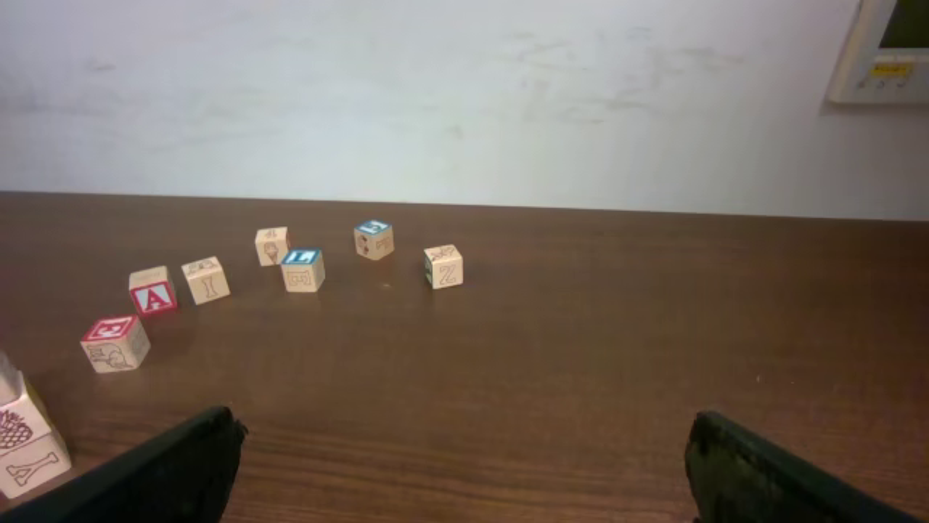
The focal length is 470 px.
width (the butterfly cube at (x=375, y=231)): 3.8 cm.
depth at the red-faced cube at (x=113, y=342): 34.4 cm.
